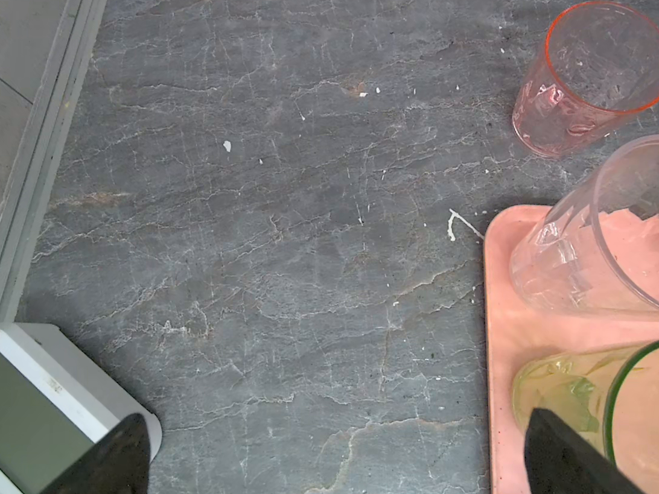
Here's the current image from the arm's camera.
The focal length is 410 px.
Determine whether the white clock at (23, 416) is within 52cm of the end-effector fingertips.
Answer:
Yes.
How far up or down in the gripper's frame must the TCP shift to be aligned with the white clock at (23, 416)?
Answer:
Down by 13.9cm.
